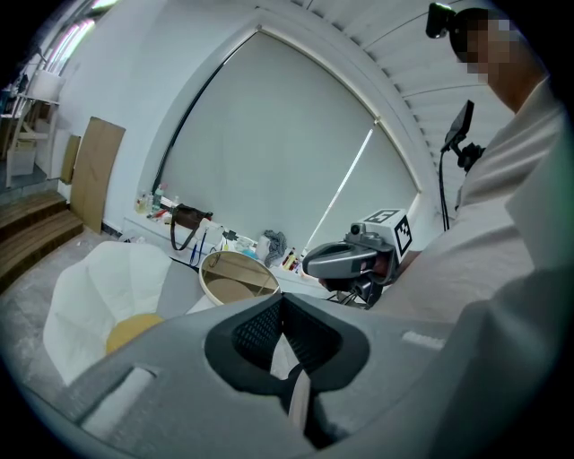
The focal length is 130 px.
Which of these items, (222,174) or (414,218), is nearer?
(222,174)

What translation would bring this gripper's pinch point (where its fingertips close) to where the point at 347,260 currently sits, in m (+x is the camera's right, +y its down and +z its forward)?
(0.071, -0.010, 0.060)

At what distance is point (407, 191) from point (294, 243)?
2.52 m

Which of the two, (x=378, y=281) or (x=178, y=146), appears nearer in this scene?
(x=378, y=281)

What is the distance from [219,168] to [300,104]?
102.7 cm

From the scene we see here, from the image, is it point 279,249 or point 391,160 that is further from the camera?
point 391,160

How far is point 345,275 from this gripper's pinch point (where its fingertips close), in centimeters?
9.6

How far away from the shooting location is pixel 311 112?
1.14 metres

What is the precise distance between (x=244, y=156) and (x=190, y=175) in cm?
51.8

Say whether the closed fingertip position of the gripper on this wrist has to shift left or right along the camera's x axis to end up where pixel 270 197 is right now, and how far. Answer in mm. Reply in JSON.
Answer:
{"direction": "left", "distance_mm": 183}

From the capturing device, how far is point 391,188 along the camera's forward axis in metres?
1.91

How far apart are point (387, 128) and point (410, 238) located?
7.614 ft

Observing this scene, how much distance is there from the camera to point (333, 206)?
1.61 m

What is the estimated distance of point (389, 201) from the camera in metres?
1.98

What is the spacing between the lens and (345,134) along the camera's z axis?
133.1 centimetres

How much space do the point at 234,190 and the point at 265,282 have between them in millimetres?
868

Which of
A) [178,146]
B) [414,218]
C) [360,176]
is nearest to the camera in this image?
[178,146]

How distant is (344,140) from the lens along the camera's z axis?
1353mm

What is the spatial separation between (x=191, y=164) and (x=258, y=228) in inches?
34.79

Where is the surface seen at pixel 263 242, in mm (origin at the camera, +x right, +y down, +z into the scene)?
(-243, 140, 1310)

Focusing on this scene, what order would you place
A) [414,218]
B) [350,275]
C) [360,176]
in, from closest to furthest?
1. [350,275]
2. [360,176]
3. [414,218]

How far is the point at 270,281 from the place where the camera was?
1012 millimetres

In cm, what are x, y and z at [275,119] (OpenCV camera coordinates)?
(-11.5, -102.3, 107.4)

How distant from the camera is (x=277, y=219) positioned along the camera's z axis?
141.8cm

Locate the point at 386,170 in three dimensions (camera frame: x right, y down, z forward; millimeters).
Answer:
(1515, -890, 1741)

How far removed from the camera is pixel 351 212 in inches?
68.63

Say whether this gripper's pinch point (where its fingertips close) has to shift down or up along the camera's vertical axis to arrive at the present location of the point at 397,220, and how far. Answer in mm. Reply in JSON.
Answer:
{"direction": "up", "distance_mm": 64}
